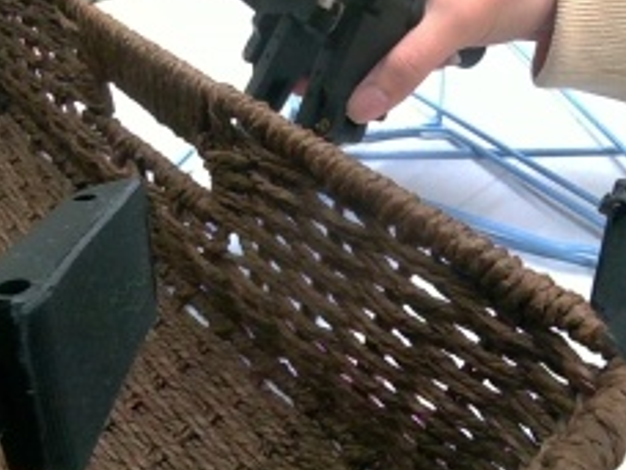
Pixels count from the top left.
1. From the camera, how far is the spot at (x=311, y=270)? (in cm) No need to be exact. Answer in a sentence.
Relative to the camera, the spot at (x=311, y=270) sits at a depth of 19 cm.
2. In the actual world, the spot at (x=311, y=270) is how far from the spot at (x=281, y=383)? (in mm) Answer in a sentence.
Measured in 3D, the distance from the spot at (x=311, y=270) to the spot at (x=281, y=383) is 69 mm.
